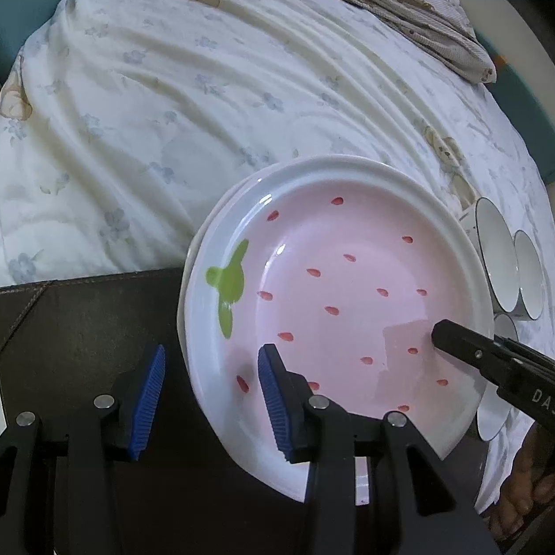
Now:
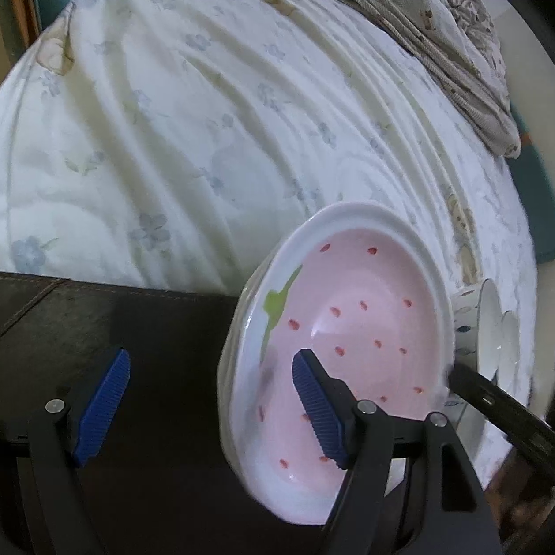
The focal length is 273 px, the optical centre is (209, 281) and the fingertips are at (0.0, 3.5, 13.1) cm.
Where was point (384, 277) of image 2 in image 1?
[367, 222]
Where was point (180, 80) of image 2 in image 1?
[121, 94]
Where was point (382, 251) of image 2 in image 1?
[352, 198]
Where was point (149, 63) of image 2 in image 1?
[92, 89]
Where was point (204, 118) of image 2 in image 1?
[148, 121]
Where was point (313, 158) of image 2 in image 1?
[259, 126]
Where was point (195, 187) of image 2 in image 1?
[145, 179]
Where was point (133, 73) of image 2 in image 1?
[79, 102]
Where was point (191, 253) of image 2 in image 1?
[151, 236]
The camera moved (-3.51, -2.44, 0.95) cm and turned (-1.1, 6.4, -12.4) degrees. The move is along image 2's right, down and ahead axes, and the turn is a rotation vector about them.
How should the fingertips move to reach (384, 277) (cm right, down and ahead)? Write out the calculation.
In image 1: (367, 222)
Lens distortion: too large to triangulate
Estimated depth ≈ 15.7 cm
Right of the camera ≈ 11.9 cm
Down from the camera ≈ -0.3 cm
From the fingertips = (right, down, depth) − fingertips = (11.9, -0.3, 15.7) − (0.0, 3.5, 13.1) = (11.9, -3.8, 2.6) cm
Between the fingers? no
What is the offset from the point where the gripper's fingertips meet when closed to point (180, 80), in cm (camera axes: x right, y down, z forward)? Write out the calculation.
In image 1: (121, 94)
Lens distortion: too large to triangulate
Estimated depth ≈ 16.0 cm
Right of the camera ≈ -2.2 cm
Down from the camera ≈ -14.9 cm
From the fingertips = (right, down, depth) − fingertips = (-2.2, -14.9, 16.0) − (0.0, 3.5, 13.1) = (-2.2, -18.4, 2.9) cm
Between the fingers? no
